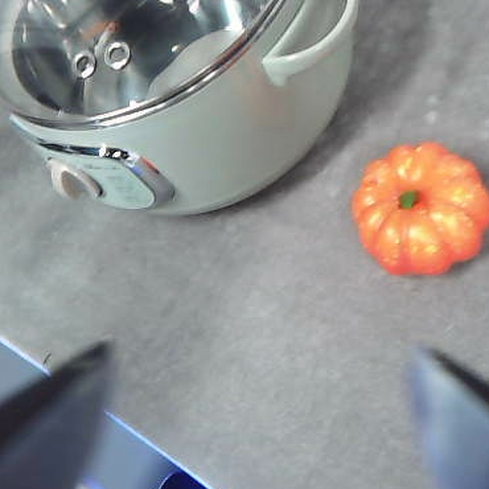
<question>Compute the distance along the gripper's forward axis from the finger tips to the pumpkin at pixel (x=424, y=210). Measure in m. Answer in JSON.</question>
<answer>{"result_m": 0.212}</answer>
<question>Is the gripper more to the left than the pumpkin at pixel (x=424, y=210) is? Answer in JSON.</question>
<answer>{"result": true}</answer>
